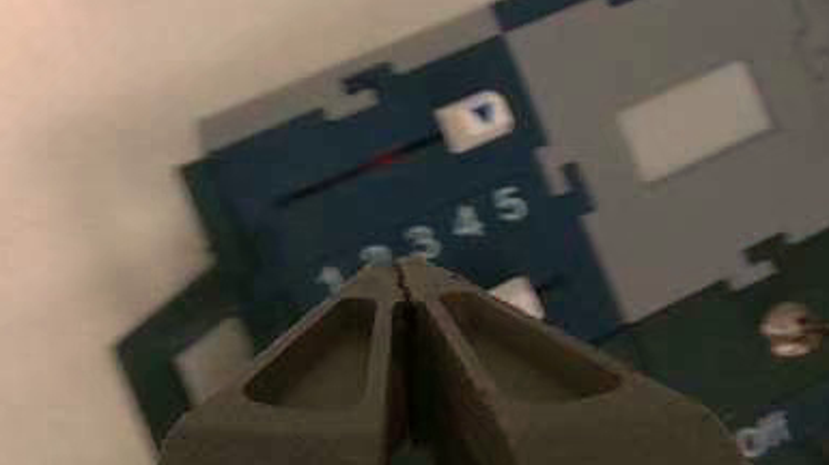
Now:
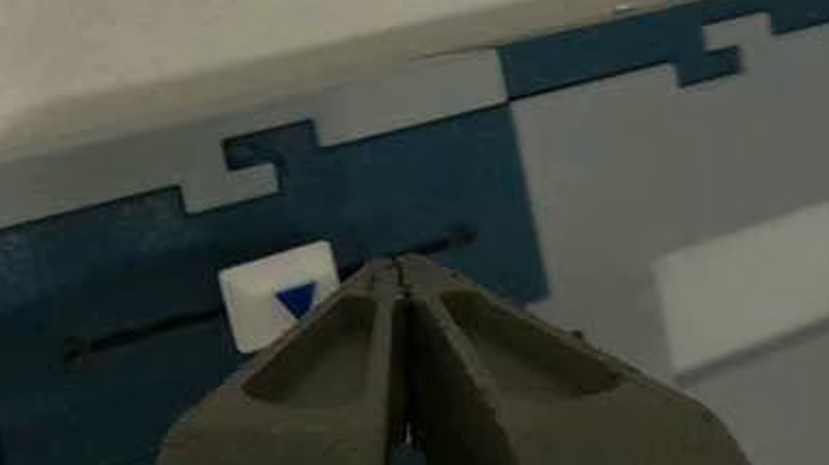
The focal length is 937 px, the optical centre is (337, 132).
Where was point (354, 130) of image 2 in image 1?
[415, 63]
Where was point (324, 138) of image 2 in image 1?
[398, 70]
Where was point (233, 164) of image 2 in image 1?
[350, 91]
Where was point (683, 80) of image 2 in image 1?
[613, 2]
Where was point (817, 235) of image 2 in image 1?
[729, 85]
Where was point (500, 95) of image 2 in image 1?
[497, 30]
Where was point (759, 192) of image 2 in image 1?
[680, 63]
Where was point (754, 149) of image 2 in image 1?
[671, 37]
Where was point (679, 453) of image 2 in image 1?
on the gripper
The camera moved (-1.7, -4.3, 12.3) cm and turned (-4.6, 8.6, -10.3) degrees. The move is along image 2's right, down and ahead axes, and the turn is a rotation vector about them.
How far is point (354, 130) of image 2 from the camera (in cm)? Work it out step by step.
Same point in image 1: (415, 63)
Lens distortion: small
With the camera's turn undone = (415, 63) rotated by (4.6, -8.6, 10.3) degrees = (293, -10)
Disparity in y = -10 - 130 = -140 px
Pixels from centre = -10 - 132 = -142 px
Depth = (focal length * move down - pixels from centre * move ahead) / disparity = (937 * (-4.3) - (-142) * 12.3) / (-140) = (-4029.1 - (-1746.6)) / (-140) = -2282.5 / (-140) = 16.3 cm
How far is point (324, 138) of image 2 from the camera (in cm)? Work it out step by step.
Same point in image 1: (398, 70)
Lens distortion: small
With the camera's turn undone = (398, 70) rotated by (4.6, -8.6, 10.3) degrees = (275, -7)
Disparity in y = -7 - 138 = -145 px
Pixels from centre = -7 - 132 = -139 px
Depth = (focal length * move down - pixels from centre * move ahead) / disparity = (937 * (-4.3) - (-139) * 12.3) / (-145) = (-4029.1 - (-1709.7)) / (-145) = -2319.4 / (-145) = 16.0 cm
